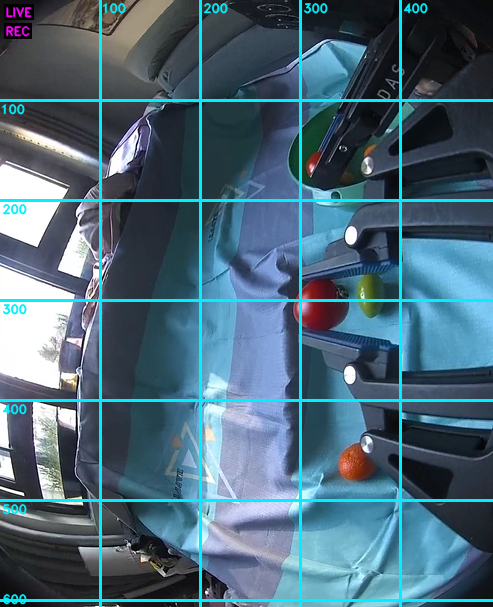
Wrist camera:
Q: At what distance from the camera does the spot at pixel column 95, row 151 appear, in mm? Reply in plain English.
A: In this image, the depth of the spot at pixel column 95, row 151 is roughly 852 mm.
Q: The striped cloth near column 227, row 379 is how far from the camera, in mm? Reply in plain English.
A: The camera sees the striped cloth near column 227, row 379 at a depth of 362 mm.
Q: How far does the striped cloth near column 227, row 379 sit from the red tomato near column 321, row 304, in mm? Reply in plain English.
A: The segment joining the red tomato near column 321, row 304 and the striped cloth near column 227, row 379 has a length of 289 mm.
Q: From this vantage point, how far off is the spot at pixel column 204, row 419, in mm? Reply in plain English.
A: The camera's distance to the spot at pixel column 204, row 419 comes out to 370 mm.
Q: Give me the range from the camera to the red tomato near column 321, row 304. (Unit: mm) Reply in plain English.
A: The red tomato near column 321, row 304 lies at roughly 108 mm from the camera.
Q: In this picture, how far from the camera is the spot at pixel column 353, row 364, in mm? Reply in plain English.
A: The depth of the spot at pixel column 353, row 364 is 77 mm.
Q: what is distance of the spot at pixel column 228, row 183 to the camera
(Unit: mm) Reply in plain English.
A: The spot at pixel column 228, row 183 appears at a camera distance of 556 mm.
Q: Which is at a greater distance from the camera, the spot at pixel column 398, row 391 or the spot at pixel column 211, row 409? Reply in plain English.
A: Between the spot at pixel column 398, row 391 and the spot at pixel column 211, row 409, the more distant from the lens is the spot at pixel column 211, row 409.
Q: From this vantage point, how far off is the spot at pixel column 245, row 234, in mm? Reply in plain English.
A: The spot at pixel column 245, row 234 appears at a camera distance of 429 mm.
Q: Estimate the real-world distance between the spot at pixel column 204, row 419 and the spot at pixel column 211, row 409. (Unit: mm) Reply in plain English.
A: The distance of the spot at pixel column 204, row 419 from the spot at pixel column 211, row 409 is about 29 mm.
